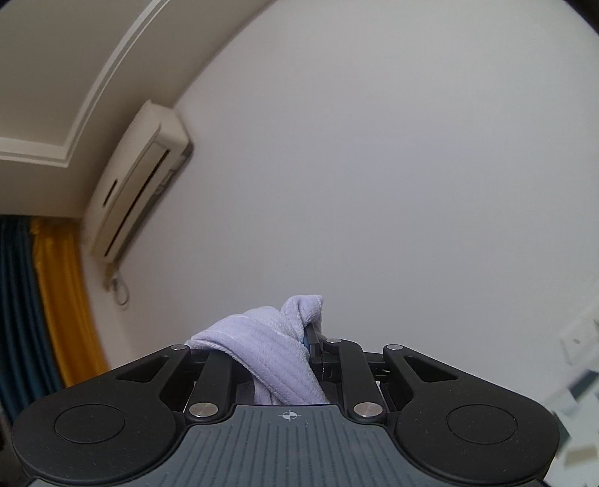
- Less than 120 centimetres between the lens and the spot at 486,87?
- Yes
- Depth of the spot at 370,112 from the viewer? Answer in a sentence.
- The depth of the spot at 370,112 is 68.9 centimetres.
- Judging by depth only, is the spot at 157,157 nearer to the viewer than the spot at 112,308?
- Yes
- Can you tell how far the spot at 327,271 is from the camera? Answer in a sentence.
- The distance from the camera to the spot at 327,271 is 77.5 centimetres.
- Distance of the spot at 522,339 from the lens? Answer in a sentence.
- The spot at 522,339 lies at roughly 50.7 centimetres from the camera.
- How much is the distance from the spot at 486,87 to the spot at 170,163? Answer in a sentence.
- The segment joining the spot at 486,87 and the spot at 170,163 has a length of 116.6 centimetres.
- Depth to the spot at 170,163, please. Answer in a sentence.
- The camera is separated from the spot at 170,163 by 105.1 centimetres.
